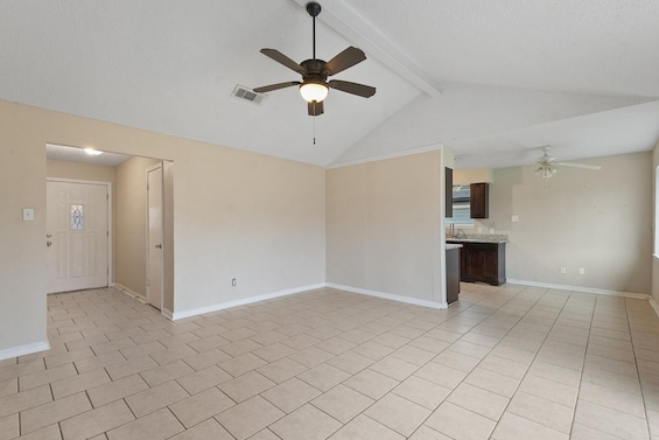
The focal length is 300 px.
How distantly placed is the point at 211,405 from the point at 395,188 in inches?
152

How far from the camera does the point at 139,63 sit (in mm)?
2887

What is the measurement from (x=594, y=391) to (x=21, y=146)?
17.7 feet

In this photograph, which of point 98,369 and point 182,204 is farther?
point 182,204

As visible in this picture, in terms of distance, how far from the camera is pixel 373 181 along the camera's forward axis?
5.22 metres

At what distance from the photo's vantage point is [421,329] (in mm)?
3528

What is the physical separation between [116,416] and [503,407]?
2.59 m

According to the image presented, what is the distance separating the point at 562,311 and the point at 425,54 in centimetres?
394

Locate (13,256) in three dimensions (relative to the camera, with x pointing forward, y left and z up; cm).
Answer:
(295, 304, -35)

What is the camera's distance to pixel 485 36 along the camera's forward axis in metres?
2.53

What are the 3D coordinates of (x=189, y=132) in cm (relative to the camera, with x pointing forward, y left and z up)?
(404, 184, 115)

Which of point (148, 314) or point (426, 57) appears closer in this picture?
point (426, 57)

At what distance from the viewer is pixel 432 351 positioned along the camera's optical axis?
291 cm

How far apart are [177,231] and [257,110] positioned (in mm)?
1914

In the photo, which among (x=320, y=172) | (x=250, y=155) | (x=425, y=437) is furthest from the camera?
(x=320, y=172)

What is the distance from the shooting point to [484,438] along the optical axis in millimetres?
1723

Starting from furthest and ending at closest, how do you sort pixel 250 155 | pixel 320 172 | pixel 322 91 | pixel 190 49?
pixel 320 172
pixel 250 155
pixel 190 49
pixel 322 91

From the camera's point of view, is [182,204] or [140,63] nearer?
[140,63]

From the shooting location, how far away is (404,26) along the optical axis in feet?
8.74

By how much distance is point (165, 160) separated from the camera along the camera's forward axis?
13.1ft

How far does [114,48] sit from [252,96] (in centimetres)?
135

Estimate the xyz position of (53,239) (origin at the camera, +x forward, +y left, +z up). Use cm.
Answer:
(548, 494, -36)

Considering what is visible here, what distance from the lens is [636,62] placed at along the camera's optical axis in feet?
7.69
